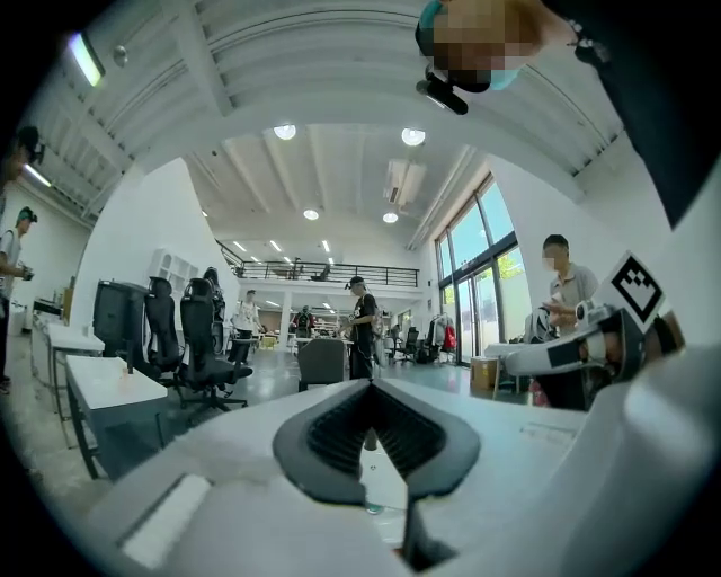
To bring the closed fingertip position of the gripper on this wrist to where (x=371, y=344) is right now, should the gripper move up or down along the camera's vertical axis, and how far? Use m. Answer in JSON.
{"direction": "down", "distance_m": 0.552}

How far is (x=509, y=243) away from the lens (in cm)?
247.3

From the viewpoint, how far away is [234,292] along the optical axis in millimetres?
4214

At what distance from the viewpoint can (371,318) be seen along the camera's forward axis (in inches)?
76.90

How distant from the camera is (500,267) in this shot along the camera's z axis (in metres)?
2.827

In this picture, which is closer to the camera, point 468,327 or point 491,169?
point 491,169

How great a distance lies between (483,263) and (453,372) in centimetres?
248.6

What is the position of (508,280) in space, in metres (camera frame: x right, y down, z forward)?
(2.727, -0.231, 2.630)

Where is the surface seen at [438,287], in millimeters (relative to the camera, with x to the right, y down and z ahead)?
(2415, -139, 5223)

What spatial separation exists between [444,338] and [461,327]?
0.539 m

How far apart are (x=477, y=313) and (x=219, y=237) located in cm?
942.8

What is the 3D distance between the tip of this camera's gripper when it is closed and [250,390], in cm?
245.8

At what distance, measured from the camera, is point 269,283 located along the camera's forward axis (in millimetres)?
5586

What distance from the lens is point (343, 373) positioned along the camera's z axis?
4.582 feet

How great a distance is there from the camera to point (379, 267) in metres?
6.123

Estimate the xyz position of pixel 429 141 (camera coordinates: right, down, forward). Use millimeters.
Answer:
(1570, -3620, 3109)

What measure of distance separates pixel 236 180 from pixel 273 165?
1.528m

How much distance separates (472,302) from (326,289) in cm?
447.6

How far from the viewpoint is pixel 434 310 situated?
503.5 cm

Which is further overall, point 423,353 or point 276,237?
point 276,237

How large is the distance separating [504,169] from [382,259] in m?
4.637

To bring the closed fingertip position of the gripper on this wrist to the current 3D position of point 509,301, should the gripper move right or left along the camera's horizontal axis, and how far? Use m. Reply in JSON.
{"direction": "right", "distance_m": 2.693}

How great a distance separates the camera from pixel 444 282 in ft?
16.242

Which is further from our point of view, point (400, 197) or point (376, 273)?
point (376, 273)

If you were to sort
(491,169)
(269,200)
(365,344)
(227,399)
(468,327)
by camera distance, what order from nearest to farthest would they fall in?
1. (227,399)
2. (365,344)
3. (491,169)
4. (468,327)
5. (269,200)

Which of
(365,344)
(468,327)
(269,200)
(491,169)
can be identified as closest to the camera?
(365,344)

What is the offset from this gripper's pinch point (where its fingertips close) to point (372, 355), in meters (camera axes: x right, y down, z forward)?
(0.087, 0.685, 1.789)
